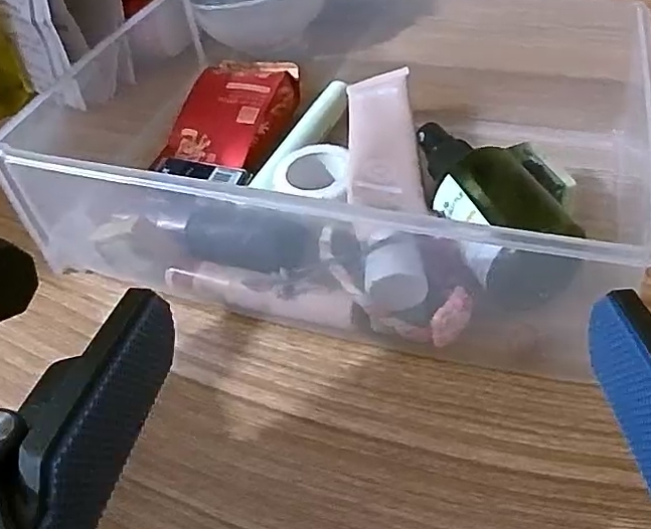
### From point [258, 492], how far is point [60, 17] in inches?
About 11.9in

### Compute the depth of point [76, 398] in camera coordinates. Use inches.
About 3.3in

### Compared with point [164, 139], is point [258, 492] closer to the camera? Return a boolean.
True

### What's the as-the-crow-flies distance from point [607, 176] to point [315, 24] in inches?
About 6.7in

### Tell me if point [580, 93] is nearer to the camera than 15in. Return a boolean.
True

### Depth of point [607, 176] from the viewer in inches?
About 10.8in

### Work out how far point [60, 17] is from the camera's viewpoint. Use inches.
About 13.5in

